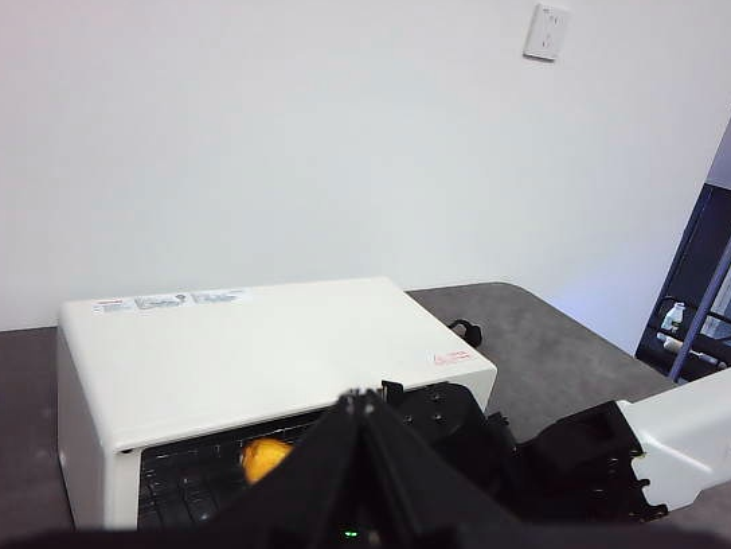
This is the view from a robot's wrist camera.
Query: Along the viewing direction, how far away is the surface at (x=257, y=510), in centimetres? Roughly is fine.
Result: That's 8cm.
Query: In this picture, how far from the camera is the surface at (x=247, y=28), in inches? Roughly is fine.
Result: 31in or so.
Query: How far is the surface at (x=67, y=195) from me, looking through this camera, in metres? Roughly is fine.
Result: Roughly 0.78m from the viewpoint.
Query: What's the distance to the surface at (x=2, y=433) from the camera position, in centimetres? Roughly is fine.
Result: 65cm or so.
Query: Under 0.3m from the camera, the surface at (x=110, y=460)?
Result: No.
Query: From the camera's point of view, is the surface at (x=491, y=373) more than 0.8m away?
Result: No.
